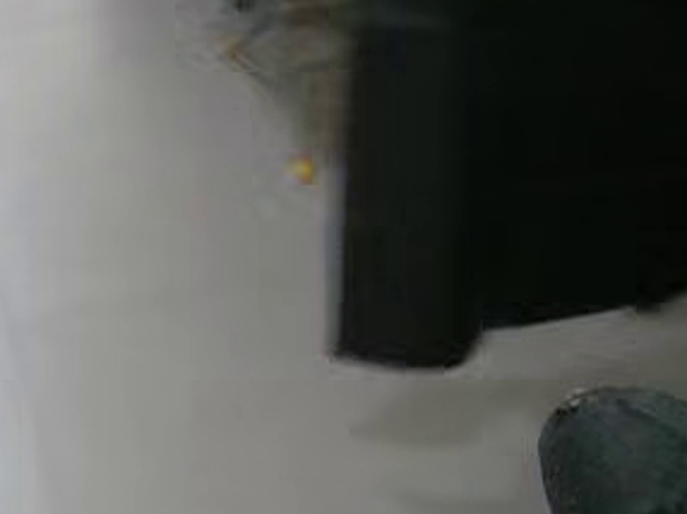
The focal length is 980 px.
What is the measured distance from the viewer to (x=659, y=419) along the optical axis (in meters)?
0.092

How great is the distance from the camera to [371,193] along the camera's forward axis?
88.4 centimetres

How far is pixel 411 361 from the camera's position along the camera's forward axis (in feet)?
3.211

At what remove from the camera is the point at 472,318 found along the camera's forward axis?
3.189 feet

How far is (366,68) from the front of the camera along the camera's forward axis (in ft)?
2.767

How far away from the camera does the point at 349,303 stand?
0.956 metres

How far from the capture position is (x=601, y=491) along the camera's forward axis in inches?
3.61
